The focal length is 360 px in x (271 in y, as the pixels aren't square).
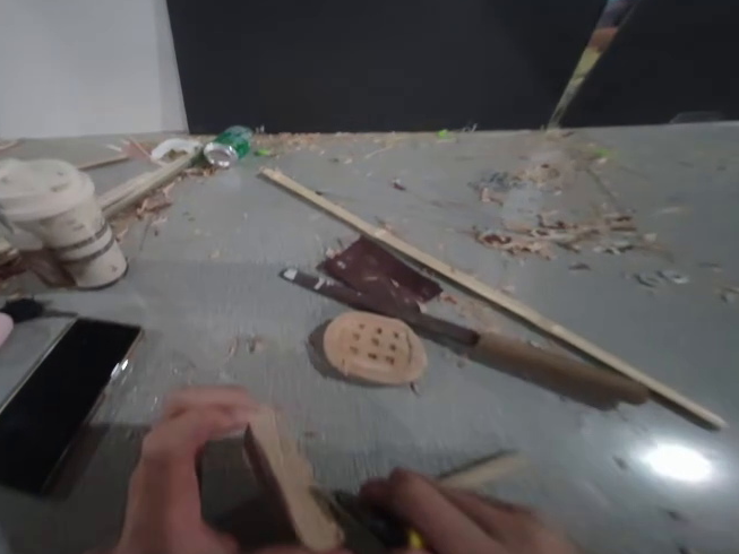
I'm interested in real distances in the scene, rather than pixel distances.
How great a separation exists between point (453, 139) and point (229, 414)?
0.757 m

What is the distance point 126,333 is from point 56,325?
0.078 m

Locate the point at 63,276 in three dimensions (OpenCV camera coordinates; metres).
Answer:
(-0.290, 0.006, 0.281)

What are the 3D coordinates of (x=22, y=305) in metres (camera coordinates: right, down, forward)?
(-0.367, 0.050, 0.306)

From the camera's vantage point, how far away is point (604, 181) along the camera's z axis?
26.49 inches

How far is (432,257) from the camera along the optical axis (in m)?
0.465

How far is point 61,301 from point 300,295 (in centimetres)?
26.4

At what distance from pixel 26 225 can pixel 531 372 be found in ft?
1.488

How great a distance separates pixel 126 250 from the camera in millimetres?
389

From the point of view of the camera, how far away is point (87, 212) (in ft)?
0.844

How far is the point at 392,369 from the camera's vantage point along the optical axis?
33.9 cm

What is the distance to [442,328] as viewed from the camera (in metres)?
0.395

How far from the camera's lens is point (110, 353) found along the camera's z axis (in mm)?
296

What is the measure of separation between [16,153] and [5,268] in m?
0.413

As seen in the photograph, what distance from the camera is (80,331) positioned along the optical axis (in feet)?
0.995

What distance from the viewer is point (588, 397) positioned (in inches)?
14.85

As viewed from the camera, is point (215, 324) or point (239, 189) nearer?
point (215, 324)

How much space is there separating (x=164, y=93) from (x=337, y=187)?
0.468 m

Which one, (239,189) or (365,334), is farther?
(239,189)

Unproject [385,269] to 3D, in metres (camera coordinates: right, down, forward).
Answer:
(0.013, -0.012, 0.425)
